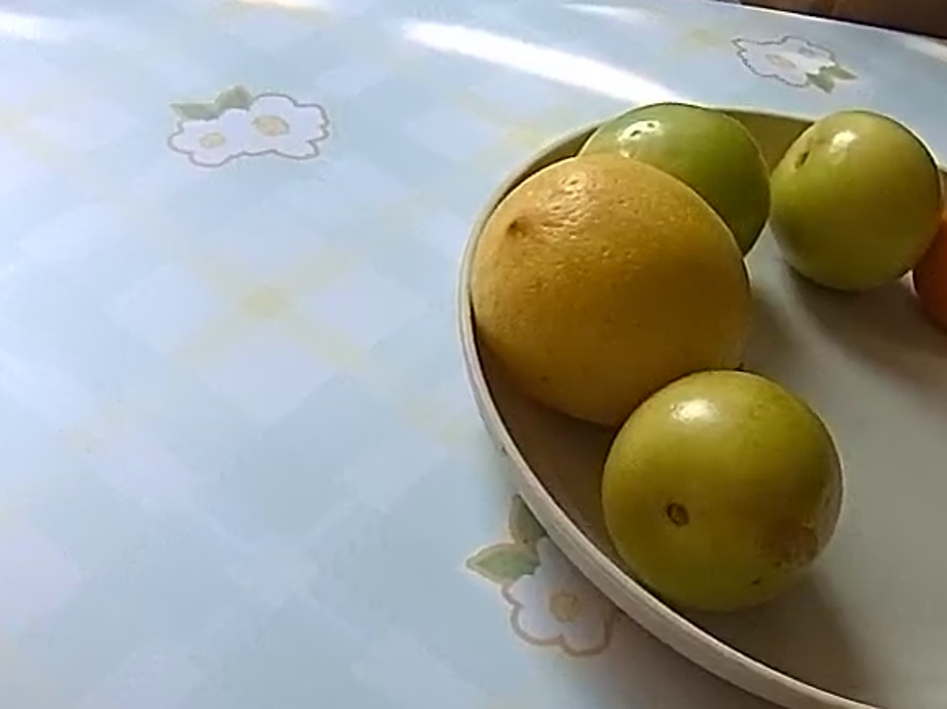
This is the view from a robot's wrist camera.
[request] Regarding the picture, is the green fruit at (721, 493) down or up from the yellow-green fruit at (603, 270)?
[reply] down
[request] Estimate the width of the green fruit at (721, 493): is it above 2.2cm? Yes or no?
[reply] yes
